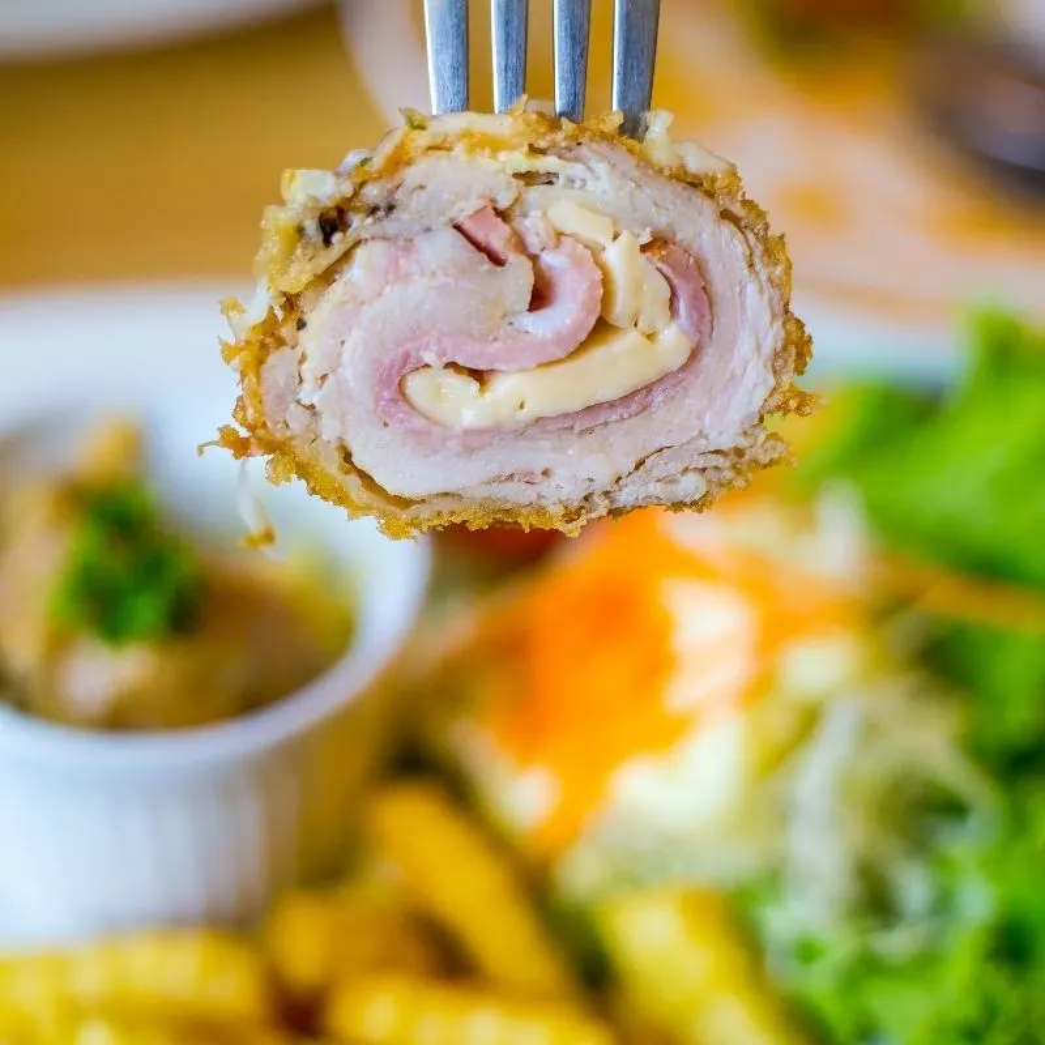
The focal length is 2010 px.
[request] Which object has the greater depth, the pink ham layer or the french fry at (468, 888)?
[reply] the french fry
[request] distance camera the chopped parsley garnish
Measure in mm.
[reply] 319 mm
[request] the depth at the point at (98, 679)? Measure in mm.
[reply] 314 mm
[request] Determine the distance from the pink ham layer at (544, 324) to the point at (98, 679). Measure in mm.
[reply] 121 mm
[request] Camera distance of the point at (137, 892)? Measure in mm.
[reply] 332 mm
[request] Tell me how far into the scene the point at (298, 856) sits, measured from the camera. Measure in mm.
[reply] 343 mm
